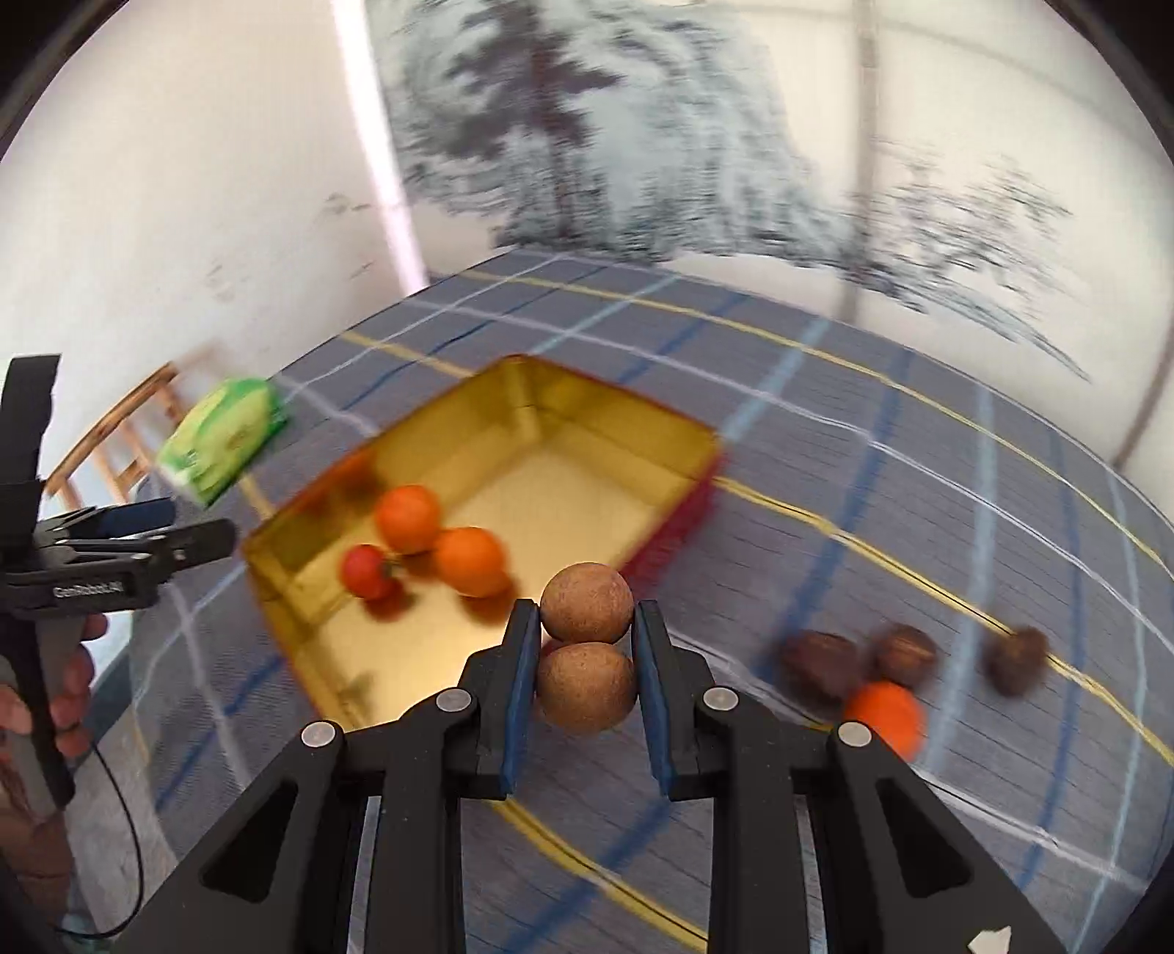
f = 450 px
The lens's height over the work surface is 198 millimeters.
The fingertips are 80 millimeters off the work surface.
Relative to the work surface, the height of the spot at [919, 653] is 21 millimeters.
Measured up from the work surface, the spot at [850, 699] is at 22 millimeters.
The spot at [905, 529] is 0 millimeters above the work surface.
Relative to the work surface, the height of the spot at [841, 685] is 25 millimeters.
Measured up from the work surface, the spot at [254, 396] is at 46 millimeters.
